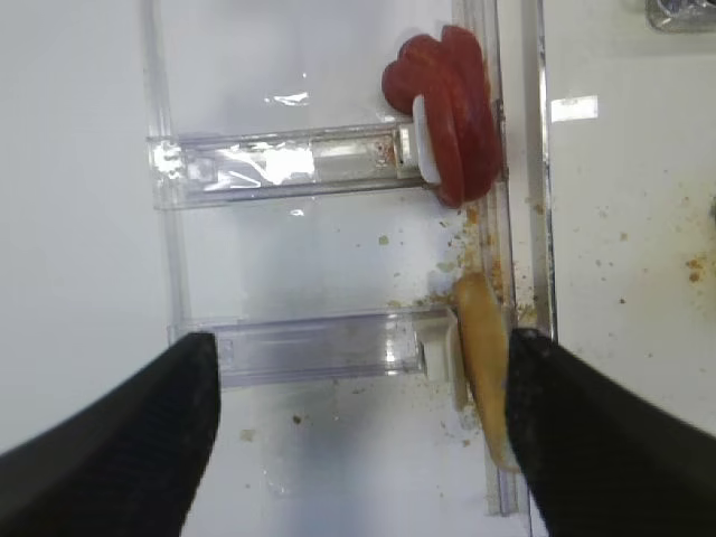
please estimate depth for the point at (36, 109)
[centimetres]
Maybe 29.7 centimetres.

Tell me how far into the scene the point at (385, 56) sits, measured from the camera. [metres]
Its depth is about 0.291 metres.

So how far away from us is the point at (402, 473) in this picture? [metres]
I'd say 0.304 metres.

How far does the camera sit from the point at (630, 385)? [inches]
The camera is 11.7 inches from the point at (630, 385).

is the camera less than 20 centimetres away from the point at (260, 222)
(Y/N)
N

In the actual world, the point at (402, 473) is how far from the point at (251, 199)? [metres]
Looks like 0.172 metres.

